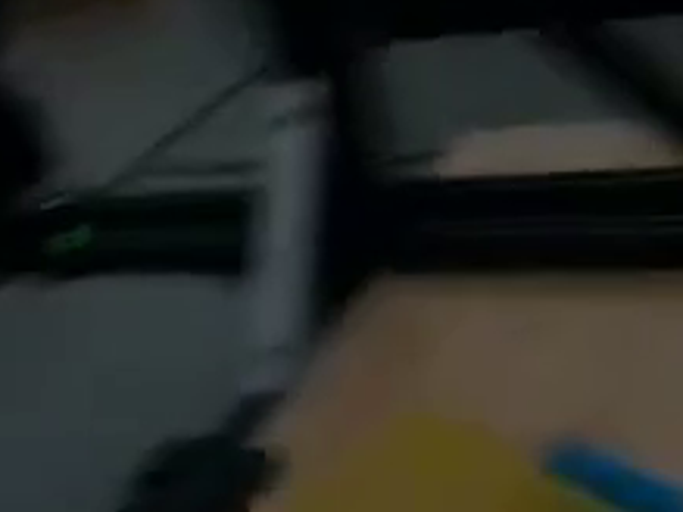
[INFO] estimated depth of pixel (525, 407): 40.9 centimetres.
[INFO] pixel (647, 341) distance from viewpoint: 43.0 centimetres.
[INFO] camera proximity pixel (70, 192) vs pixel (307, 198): Pixel (307, 198).
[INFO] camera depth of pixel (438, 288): 51.3 centimetres.
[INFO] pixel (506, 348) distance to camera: 45.0 centimetres.
